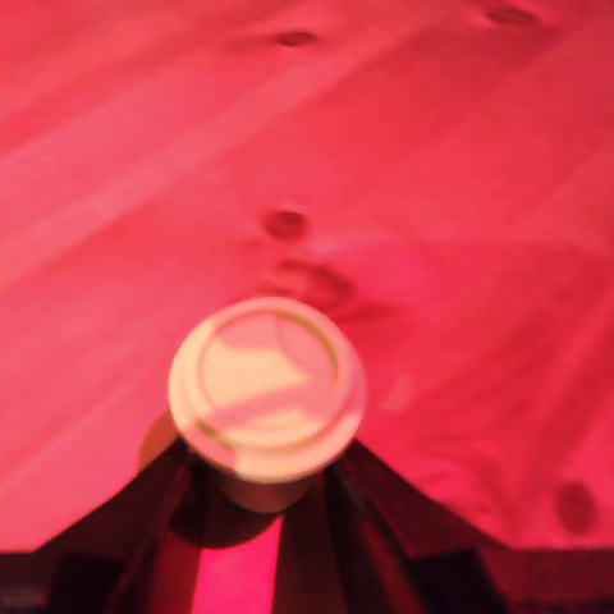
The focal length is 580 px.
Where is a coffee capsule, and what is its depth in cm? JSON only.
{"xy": [267, 390], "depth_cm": 10.2}
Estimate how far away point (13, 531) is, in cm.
12.6
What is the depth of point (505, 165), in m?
0.21
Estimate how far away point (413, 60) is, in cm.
24.5
